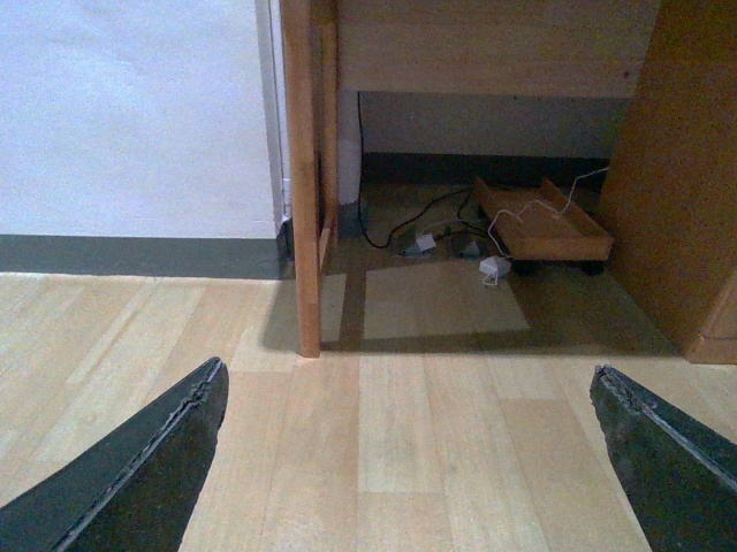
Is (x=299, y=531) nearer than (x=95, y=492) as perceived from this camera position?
No

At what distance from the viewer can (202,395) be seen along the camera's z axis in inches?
3.37

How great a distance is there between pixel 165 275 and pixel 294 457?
0.65 m

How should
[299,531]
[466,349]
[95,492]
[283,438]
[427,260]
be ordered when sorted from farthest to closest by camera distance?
[427,260]
[466,349]
[283,438]
[299,531]
[95,492]

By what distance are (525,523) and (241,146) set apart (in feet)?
2.78

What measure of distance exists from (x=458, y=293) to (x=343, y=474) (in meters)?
0.54

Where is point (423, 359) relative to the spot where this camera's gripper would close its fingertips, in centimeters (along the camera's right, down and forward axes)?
(9.6, 12.5, 77.5)

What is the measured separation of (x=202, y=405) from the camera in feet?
0.28

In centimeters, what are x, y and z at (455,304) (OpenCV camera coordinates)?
(19.7, 4.9, 103.6)

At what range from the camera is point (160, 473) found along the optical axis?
74 millimetres

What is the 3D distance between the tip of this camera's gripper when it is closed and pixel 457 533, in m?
0.57

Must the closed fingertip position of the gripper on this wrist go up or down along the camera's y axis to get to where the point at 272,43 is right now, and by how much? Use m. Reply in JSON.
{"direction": "up", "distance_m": 0.487}

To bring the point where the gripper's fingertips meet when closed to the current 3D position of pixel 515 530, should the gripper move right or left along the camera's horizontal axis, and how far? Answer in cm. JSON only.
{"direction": "right", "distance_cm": 17.9}

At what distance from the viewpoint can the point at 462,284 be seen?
1.11m

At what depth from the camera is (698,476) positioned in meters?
0.07

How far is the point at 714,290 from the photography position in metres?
0.82

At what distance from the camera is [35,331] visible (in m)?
0.91

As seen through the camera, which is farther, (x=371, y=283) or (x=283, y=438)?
(x=371, y=283)

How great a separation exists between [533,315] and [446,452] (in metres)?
0.44

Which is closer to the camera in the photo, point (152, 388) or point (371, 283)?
point (152, 388)

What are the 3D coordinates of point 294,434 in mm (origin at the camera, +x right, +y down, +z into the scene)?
(-116, 237, 719)

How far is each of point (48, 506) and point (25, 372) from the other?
3.140 ft

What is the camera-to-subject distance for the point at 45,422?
2.376 feet

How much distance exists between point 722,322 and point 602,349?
0.20 m

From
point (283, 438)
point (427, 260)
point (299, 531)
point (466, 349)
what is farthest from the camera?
point (427, 260)

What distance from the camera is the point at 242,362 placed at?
855 millimetres

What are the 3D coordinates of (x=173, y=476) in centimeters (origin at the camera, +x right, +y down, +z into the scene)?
(-3.3, 3.3, 7.8)
